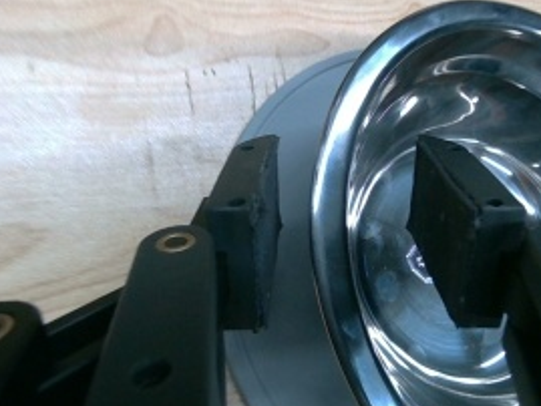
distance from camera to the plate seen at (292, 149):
5.6 inches
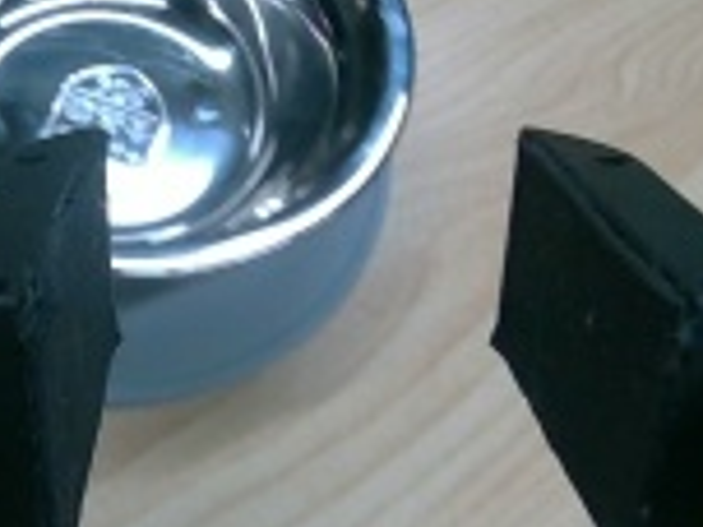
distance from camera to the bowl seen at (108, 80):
10.5 inches
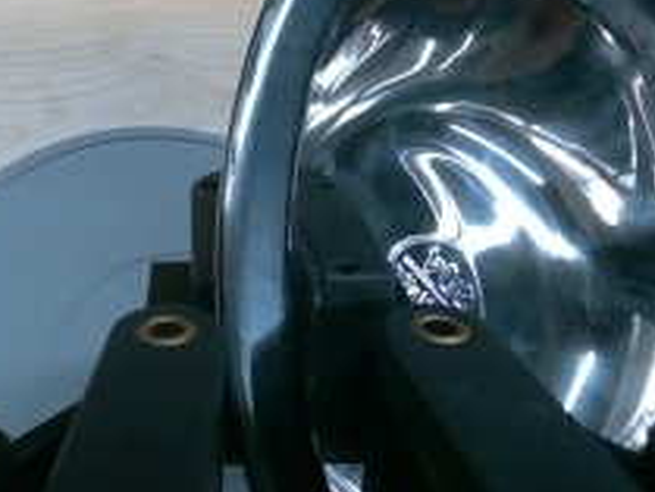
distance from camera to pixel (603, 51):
5.4 inches
